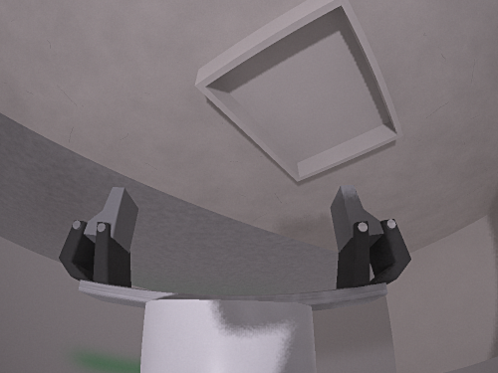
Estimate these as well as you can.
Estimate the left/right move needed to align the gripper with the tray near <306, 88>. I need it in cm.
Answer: The TCP must translate sideways to align with the tray near <306, 88>, by 6.5 centimeters right.
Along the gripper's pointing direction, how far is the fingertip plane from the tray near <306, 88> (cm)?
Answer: The remaining forward travel before the fingers are even with the tray near <306, 88> is 13.6 centimeters.
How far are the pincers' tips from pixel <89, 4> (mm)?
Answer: Straight-line range from the fingertips to pixel <89, 4>: 196 millimeters.
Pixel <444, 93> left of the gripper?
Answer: No
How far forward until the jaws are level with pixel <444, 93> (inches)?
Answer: In the pointing direction, the distance still to close between the jaws and pixel <444, 93> is 5.5 inches.
